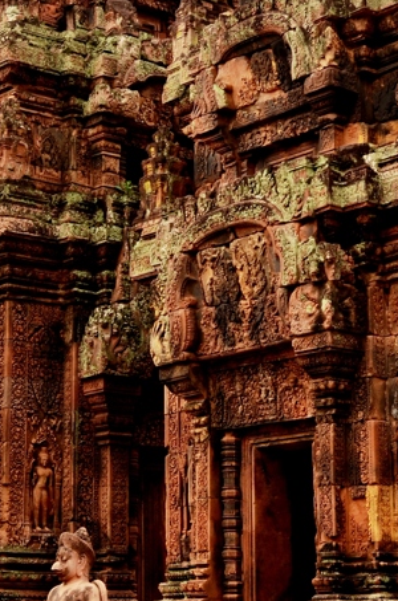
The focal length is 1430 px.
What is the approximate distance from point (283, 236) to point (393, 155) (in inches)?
43.7

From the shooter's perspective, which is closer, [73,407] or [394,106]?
[394,106]

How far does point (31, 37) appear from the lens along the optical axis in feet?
53.9

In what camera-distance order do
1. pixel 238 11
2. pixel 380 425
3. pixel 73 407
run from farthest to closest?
1. pixel 73 407
2. pixel 238 11
3. pixel 380 425

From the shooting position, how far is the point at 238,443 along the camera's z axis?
12.3m

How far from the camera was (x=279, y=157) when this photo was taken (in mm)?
12690

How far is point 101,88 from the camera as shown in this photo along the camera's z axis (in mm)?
16276

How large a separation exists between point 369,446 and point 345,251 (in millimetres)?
1546

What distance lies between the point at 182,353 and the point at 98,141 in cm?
470

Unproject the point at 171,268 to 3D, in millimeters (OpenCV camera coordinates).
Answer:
(-244, -285, 12806)

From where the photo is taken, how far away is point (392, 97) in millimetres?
11878

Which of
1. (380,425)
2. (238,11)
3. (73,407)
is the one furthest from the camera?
(73,407)

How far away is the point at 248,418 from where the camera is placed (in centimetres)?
1207

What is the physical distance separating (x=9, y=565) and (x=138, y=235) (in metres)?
3.69

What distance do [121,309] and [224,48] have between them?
129 inches

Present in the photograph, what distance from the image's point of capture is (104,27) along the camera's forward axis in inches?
664

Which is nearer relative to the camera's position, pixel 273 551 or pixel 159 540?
pixel 273 551

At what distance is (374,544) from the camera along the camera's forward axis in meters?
10.8

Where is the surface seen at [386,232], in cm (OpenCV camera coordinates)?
(148, -53, 1128)

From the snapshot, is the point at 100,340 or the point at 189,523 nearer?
the point at 189,523

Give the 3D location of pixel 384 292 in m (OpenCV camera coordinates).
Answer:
(1.47, -0.06, 11.33)

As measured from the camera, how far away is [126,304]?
592 inches

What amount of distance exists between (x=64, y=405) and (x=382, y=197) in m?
5.59
